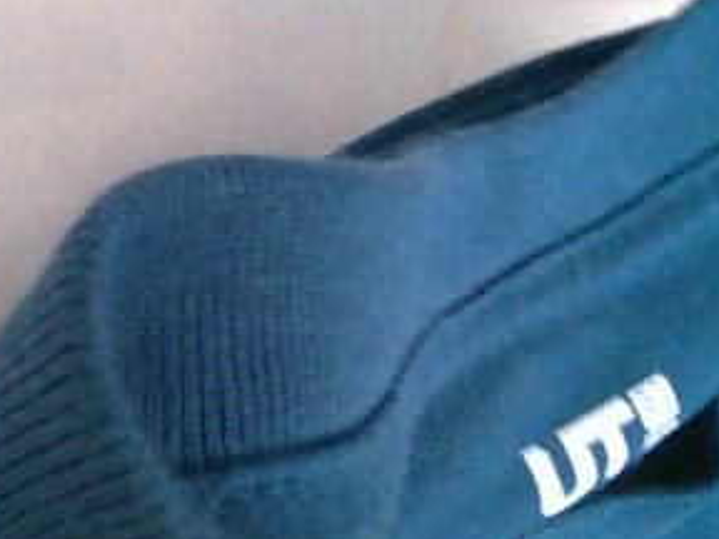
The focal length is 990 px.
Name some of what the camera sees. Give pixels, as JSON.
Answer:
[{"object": "t-shirt", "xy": [405, 345]}]

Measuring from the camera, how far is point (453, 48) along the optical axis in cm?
22.8

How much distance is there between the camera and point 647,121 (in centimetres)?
13.6

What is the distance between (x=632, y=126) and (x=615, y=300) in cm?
2.3

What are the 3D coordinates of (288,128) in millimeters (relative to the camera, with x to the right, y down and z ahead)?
(-14, -27, 191)

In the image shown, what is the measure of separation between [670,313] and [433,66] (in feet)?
0.318

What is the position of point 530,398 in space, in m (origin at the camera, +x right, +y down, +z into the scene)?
(0.022, 0.017, 0.133)

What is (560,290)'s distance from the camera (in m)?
0.130

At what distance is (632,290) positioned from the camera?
0.139 m

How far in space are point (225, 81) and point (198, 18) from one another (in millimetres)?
12

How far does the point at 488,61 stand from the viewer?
0.236m

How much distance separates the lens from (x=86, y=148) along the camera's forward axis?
0.521 feet

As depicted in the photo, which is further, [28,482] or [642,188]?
[642,188]

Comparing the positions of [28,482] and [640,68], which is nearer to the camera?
[28,482]

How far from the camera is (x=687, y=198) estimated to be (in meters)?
0.141

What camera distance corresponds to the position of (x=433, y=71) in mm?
222

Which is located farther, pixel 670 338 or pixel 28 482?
pixel 670 338

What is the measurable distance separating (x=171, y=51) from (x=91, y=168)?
2.8cm
